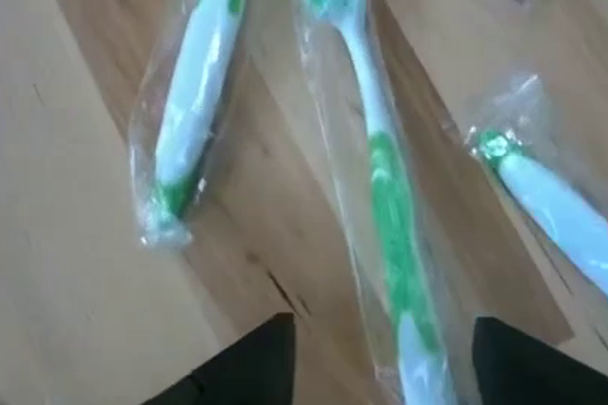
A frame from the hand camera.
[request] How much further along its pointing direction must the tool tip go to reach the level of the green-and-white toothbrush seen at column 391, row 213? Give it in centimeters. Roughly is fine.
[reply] About 3 centimeters
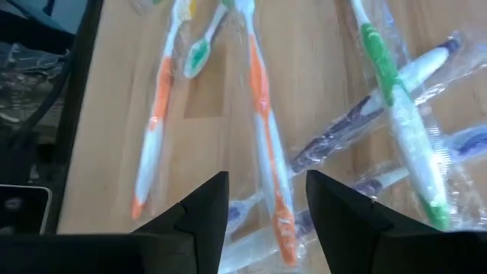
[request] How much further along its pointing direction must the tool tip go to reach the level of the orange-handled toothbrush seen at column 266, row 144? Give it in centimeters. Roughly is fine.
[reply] About 3 centimeters
